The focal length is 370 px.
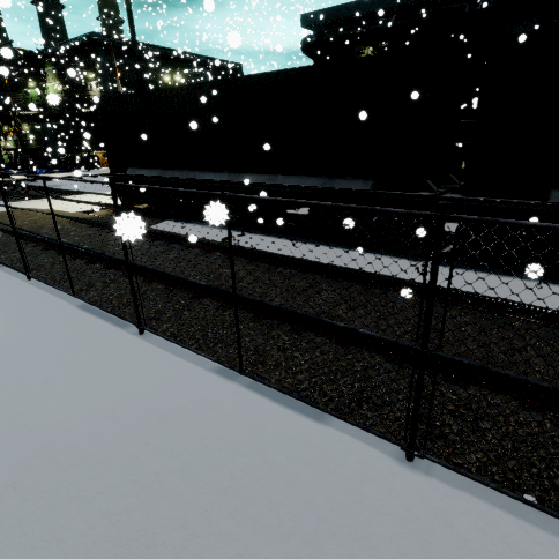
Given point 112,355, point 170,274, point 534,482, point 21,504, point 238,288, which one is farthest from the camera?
point 238,288

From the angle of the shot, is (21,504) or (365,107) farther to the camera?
(365,107)

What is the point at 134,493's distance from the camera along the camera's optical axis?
3151 mm

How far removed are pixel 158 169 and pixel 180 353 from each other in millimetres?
9862

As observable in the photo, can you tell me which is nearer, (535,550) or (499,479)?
(535,550)

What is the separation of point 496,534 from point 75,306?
679 centimetres

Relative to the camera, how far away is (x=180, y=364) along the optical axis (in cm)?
477

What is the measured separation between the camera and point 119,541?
2.86m

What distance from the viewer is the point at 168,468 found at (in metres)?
3.30

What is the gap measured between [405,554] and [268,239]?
845 cm

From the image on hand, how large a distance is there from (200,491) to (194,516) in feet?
0.63

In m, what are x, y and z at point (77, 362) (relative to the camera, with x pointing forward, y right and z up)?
(4.95, -2.60, -1.09)

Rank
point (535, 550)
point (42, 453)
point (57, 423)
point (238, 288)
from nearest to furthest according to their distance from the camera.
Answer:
1. point (535, 550)
2. point (42, 453)
3. point (57, 423)
4. point (238, 288)

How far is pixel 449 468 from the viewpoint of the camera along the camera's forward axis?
9.49 feet

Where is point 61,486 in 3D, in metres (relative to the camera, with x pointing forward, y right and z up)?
(3.12, -1.79, -1.73)

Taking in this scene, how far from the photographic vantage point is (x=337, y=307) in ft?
19.4

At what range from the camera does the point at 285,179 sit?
31.9 feet

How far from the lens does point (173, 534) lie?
283 centimetres

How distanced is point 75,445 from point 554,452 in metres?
4.31

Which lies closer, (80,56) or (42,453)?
(42,453)

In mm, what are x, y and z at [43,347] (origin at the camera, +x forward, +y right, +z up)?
(5402, -3299, -972)

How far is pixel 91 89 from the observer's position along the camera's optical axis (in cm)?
5050

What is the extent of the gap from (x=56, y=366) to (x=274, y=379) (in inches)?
111
